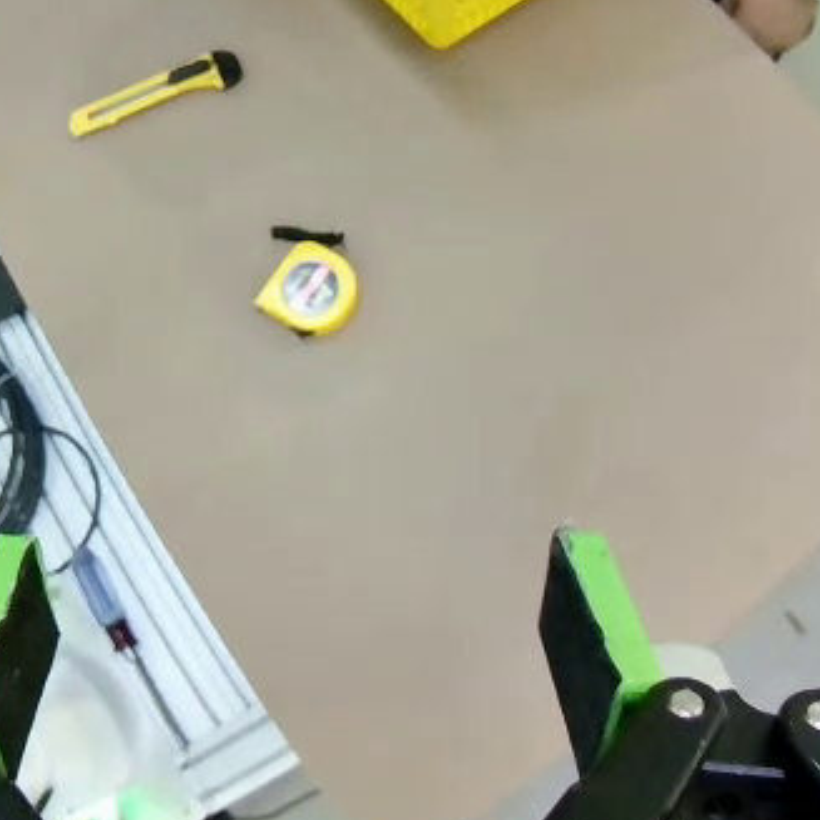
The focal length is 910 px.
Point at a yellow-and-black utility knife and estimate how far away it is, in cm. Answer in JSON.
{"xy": [219, 68], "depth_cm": 70.5}
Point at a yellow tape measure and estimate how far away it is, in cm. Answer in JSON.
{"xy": [314, 294], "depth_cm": 61.6}
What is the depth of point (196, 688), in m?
0.686
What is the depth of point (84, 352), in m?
0.648
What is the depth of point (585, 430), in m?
0.579
